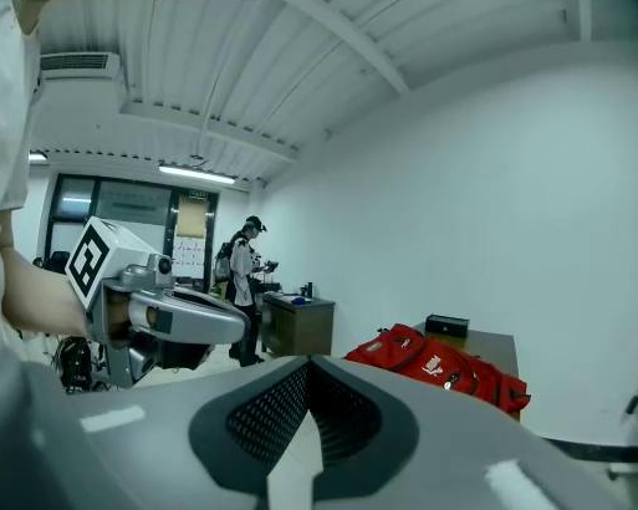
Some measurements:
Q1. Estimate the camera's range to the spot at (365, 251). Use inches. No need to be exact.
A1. It's roughly 67 in from the lens.

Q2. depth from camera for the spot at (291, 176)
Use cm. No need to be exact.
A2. It's roughly 302 cm from the lens.

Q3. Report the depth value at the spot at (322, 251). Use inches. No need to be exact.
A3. It's about 86 in away.

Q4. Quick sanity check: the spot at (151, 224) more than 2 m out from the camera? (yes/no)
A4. yes

